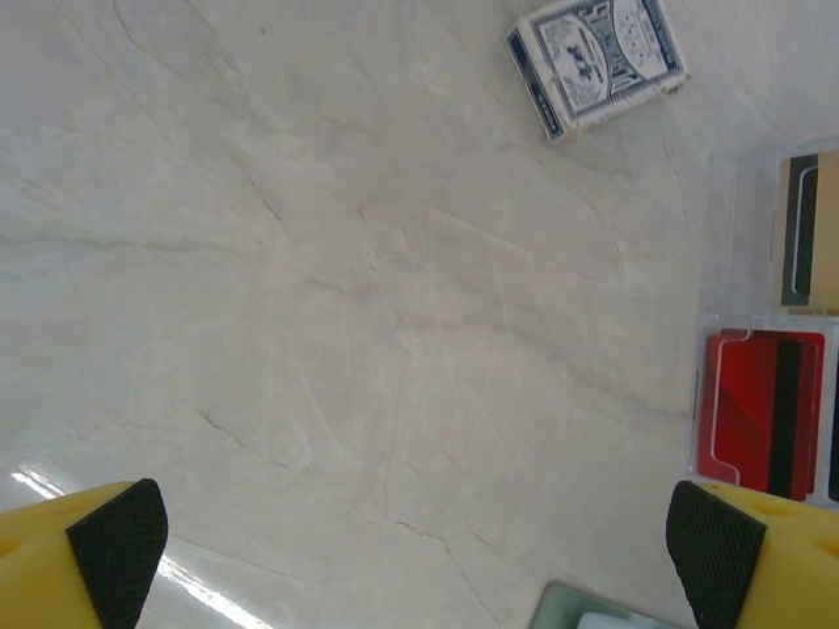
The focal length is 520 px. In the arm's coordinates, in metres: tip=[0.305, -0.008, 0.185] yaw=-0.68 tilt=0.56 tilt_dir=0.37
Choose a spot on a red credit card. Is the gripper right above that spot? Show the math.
Red credit card: pixel (760, 413)
Spot straight below the gripper: (312, 396)
Error right in the image ≈ 0.244 m
Error up in the image ≈ -0.016 m
Image right, in the arm's axes = (cos(yaw), sin(yaw)) = (cos(-0.68), sin(-0.68)) = (0.778, -0.629)
Image up, in the arm's axes = (-sin(yaw), cos(yaw)) = (0.629, 0.778)
Move = error right × image right + error up × image up = 0.244 × (0.778, -0.629) + (-0.016) × (0.629, 0.778) = (0.180, -0.166) m
Target = tip + move = (0.305, -0.008) + (0.180, -0.166) = (0.485, -0.174) m
Length of the move = √(0.180² + (-0.166)²) = 0.245 m
Lined up (within 0.02 m)? 0.245 ≥ 0.02, so no
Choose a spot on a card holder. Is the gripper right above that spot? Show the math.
Card holder: pixel (603, 609)
Spot straight below the gripper: (312, 396)
Error right in the image ≈ 0.167 m
Error up in the image ≈ -0.132 m
Image right, in the arm's axes = (cos(yaw), sin(yaw)) = (cos(-0.68), sin(-0.68)) = (0.778, -0.629)
Image up, in the arm's axes = (-sin(yaw), cos(yaw)) = (0.629, 0.778)
Move = error right × image right + error up × image up = 0.167 × (0.778, -0.629) + (-0.132) × (0.629, 0.778) = (0.047, -0.208) m
Target = tip + move = (0.305, -0.008) + (0.047, -0.208) = (0.352, -0.216) m
Length of the move = √(0.047² + (-0.208)²) = 0.213 m
Lined up (within 0.02 m)? 0.213 ≥ 0.02, so no
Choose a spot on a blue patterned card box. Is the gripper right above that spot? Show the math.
Blue patterned card box: pixel (597, 63)
Spot straight below the gripper: (312, 396)
Error right in the image ≈ 0.148 m
Error up in the image ≈ 0.174 m
Image right, in the arm's axes = (cos(yaw), sin(yaw)) = (cos(-0.68), sin(-0.68)) = (0.778, -0.629)
Image up, in the arm's axes = (-sin(yaw), cos(yaw)) = (0.629, 0.778)
Move = error right × image right + error up × image up = 0.148 × (0.778, -0.629) + 0.174 × (0.629, 0.778) = (0.225, 0.042) m
Target = tip + move = (0.305, -0.008) + (0.225, 0.042) = (0.530, 0.034) m
Length of the move = √(0.225² + 0.042²) = 0.229 m
Lined up (within 0.02 m)? 0.229 ≥ 0.02, so no
